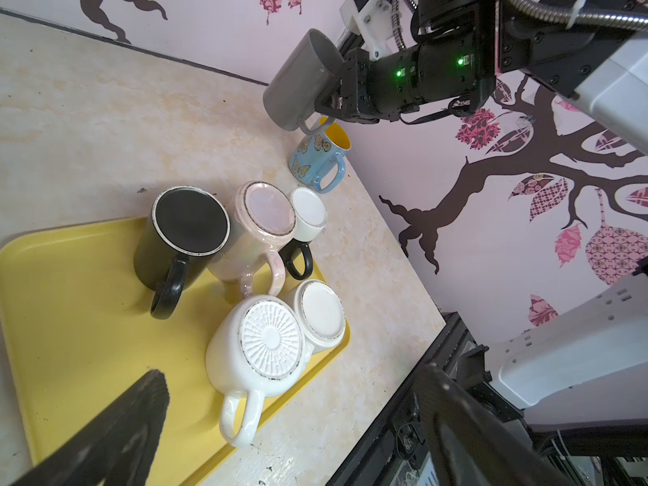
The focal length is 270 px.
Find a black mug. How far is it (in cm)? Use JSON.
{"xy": [184, 235], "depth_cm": 26.8}
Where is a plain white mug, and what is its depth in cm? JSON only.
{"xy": [257, 350], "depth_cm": 26.3}
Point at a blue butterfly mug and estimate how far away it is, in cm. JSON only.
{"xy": [322, 149], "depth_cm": 52.8}
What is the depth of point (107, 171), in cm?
35.7
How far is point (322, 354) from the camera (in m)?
0.408
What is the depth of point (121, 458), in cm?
7.8
